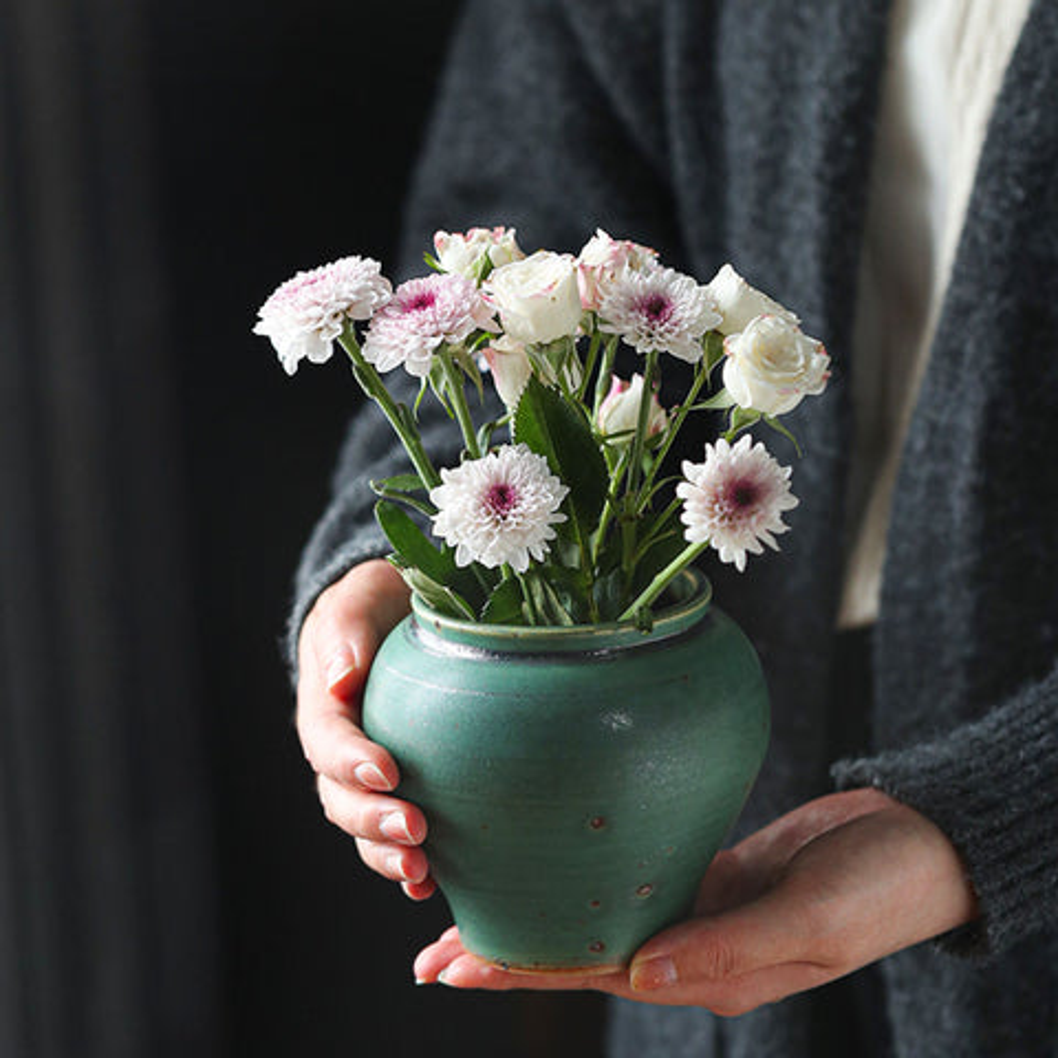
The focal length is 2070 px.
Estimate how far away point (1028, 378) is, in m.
0.784
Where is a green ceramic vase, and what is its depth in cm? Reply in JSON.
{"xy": [571, 770], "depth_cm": 59.9}
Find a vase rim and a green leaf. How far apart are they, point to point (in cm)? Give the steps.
Vase rim: pixel (576, 633), depth ≈ 60.7 cm
Green leaf: pixel (565, 450), depth ≈ 60.6 cm
Offset in the image plane ≈ 5.4 cm
Depth offset = 60.7 - 60.6 = 0.1 cm
Distance = √(offset in the image plane² + depth offset²) = √(5.4² + 0.1²) = 5.4 cm
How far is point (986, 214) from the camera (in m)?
0.764
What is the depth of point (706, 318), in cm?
59.0
